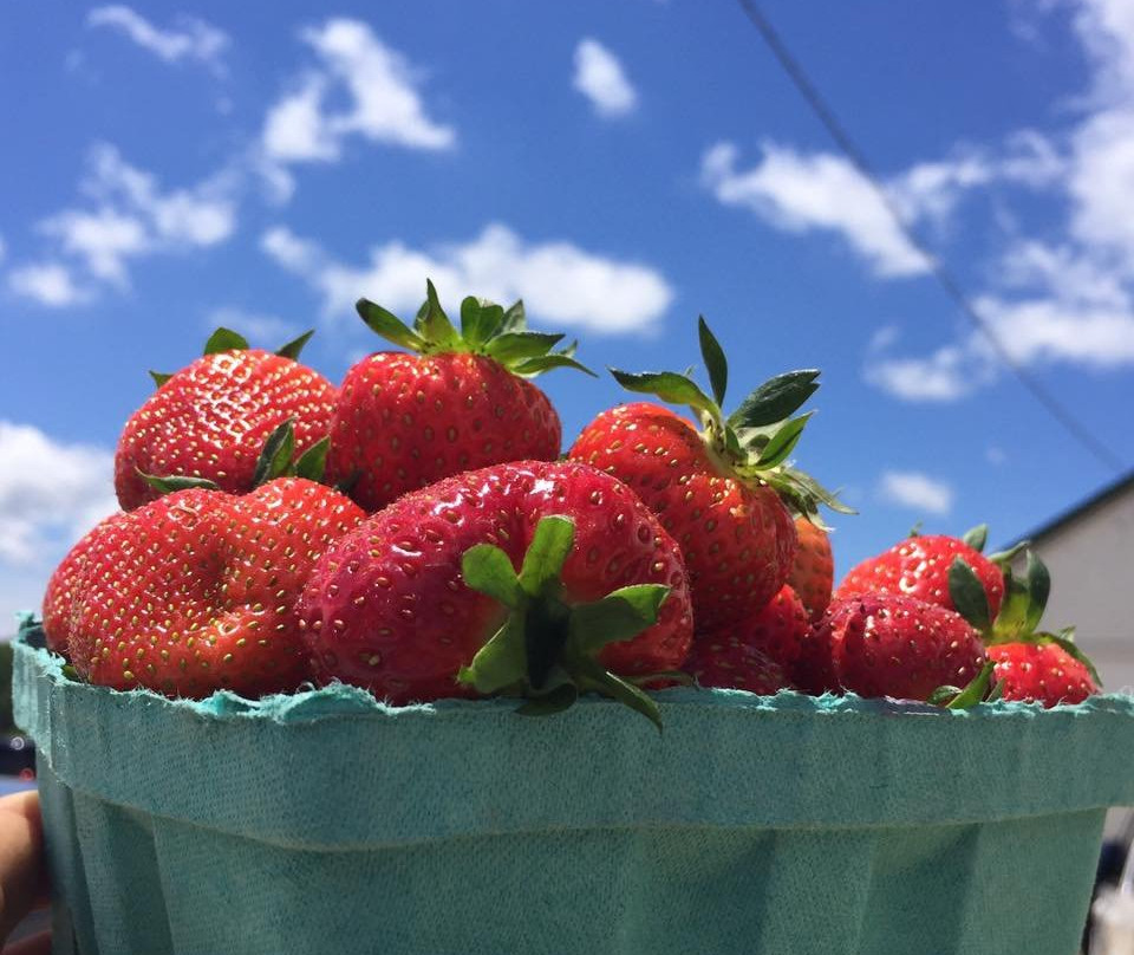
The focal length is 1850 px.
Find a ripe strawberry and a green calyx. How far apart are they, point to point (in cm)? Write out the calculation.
Ripe strawberry: pixel (474, 592), depth ≈ 19.7 cm
Green calyx: pixel (745, 426), depth ≈ 24.7 cm
Offset across the image ≈ 3.9 cm
Depth offset = 24.7 − 19.7 = 5.0 cm
Straight-line distance = √(offset across the image² + depth offset²) = √(3.9² + 5.0²) = 6.3 cm
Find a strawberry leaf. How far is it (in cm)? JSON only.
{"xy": [616, 617], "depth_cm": 19.1}
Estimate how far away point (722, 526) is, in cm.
23.6
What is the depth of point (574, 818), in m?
0.196
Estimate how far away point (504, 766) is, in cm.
19.2
